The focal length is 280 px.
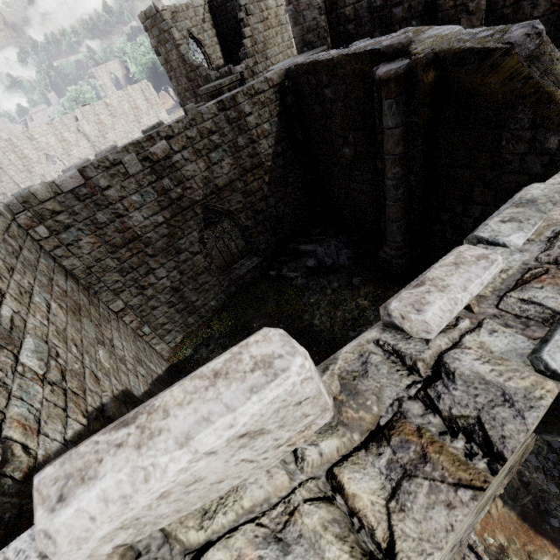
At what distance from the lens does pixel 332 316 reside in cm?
961

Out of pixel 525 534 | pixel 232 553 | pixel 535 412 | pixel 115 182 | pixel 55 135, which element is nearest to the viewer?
pixel 232 553

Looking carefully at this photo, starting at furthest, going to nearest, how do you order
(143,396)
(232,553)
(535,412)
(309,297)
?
(309,297) → (143,396) → (535,412) → (232,553)

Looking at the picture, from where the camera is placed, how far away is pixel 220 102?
8680 mm

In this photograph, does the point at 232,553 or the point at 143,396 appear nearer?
the point at 232,553

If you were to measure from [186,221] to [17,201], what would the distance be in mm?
4286

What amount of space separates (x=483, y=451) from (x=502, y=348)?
0.42m

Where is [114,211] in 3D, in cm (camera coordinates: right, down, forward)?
(-491, -203, 829)

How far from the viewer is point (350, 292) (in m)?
10.0

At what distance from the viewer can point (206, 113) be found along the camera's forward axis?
28.2ft

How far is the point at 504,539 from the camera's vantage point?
501cm

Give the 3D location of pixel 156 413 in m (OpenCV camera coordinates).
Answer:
(-0.36, 0.39, 0.81)

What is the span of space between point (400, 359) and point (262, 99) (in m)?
10.3

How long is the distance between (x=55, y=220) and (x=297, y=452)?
9.36 meters

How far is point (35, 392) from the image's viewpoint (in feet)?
11.6

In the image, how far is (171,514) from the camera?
31.1 inches

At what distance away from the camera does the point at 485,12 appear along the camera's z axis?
9.03 m

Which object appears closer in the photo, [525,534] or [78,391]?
[78,391]

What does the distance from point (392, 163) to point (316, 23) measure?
24.2ft

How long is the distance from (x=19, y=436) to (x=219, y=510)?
339 cm

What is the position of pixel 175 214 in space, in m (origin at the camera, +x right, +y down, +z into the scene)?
(-3.47, -2.17, 9.30)

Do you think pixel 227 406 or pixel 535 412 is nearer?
pixel 227 406

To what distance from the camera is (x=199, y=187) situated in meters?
9.34
